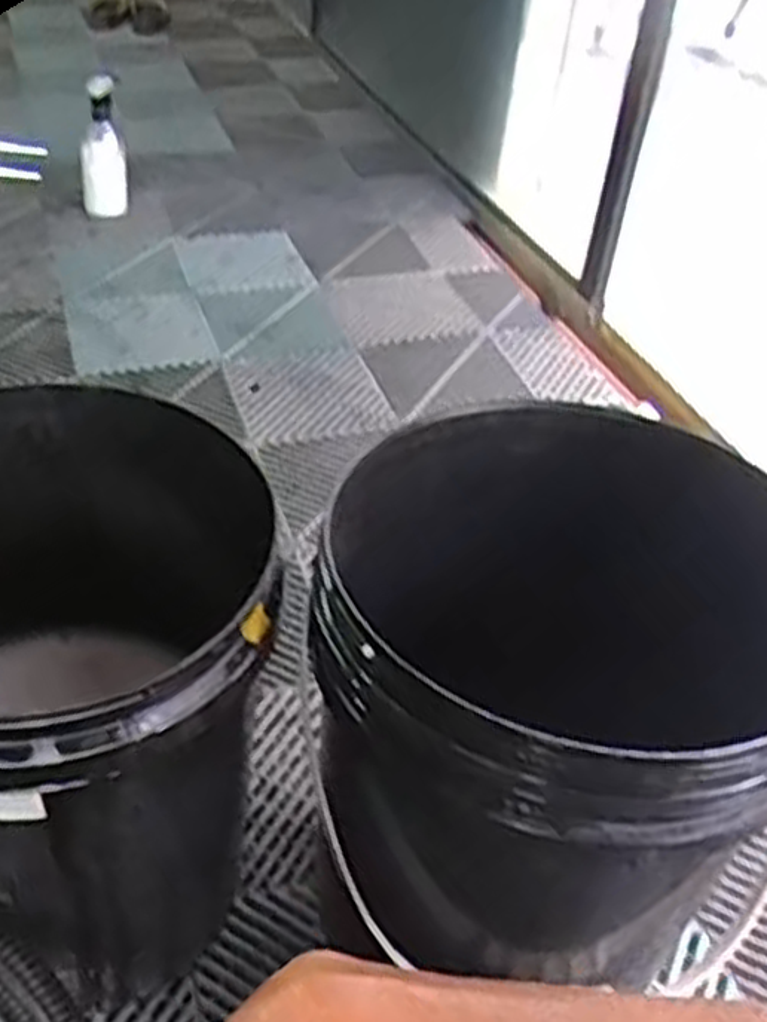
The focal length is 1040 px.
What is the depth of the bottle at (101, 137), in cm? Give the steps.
Edge pixels: (97, 73), (107, 218)
Actual size: about 24.3 cm
Apparent size = sqrt((107 - 97)^2 + (218 - 73)^2) = 145 px
Depth = focal length * actual size / apparent size = 1040 * 24.3 / 145 = 174.3 cm
